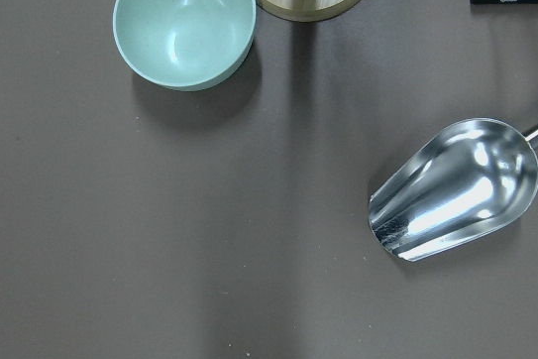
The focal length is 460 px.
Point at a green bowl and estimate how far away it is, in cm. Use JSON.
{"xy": [182, 33], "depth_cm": 46.7}
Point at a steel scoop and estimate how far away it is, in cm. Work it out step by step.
Location: (469, 183)
Endpoints: (470, 119), (512, 221)
Size in the image = sqrt((512 - 470)^2 + (221 - 119)^2) = 110 px
Physical size: about 9.6 cm
Distance from the camera = focal length * physical size / size in the image = 460 * 9.6 / 110 = 40.1 cm
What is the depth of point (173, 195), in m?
0.460
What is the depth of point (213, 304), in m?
0.444
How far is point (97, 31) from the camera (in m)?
0.488
